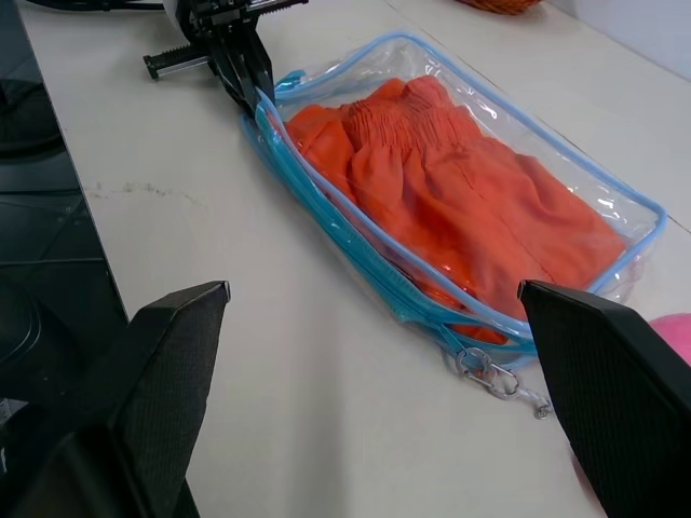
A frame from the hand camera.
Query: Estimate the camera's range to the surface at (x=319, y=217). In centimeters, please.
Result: 24.6 cm
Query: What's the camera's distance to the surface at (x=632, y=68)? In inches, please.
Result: 22.4 in
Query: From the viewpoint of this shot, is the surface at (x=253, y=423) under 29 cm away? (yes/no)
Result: yes
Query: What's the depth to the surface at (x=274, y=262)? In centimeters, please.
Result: 22.3 cm
